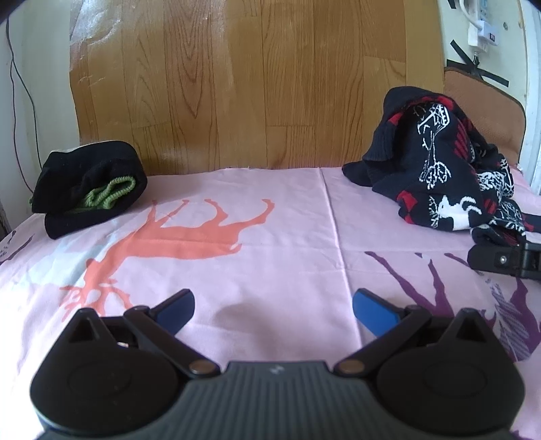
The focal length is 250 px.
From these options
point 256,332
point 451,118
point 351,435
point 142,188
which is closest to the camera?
point 351,435

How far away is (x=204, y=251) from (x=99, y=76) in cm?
41.4

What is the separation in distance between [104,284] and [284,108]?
1.157 ft

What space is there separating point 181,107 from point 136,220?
0.735 ft

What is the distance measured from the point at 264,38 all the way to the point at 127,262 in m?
0.367

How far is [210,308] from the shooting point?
14.6 cm

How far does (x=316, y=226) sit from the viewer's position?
23.2cm

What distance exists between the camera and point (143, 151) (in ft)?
1.275

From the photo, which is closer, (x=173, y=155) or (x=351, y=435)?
(x=351, y=435)

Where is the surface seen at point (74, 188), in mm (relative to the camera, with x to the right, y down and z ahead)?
(-248, -48, 230)

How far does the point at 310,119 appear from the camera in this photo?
38.4cm

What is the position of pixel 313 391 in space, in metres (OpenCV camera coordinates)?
(0.009, 0.038, 0.049)

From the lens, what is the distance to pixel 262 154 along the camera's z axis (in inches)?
15.98

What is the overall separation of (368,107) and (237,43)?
24.6cm

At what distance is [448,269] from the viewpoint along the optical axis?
0.171 m

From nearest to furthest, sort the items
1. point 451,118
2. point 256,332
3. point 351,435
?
1. point 351,435
2. point 256,332
3. point 451,118

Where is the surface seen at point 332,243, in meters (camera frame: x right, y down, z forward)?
(0.048, 0.013, 0.207)

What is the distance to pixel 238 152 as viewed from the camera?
0.401 meters

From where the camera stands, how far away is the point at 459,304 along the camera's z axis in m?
0.138

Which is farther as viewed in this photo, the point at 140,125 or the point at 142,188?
the point at 140,125

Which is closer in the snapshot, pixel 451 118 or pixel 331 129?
pixel 451 118

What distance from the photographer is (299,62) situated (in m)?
0.335

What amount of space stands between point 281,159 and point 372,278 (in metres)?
0.292
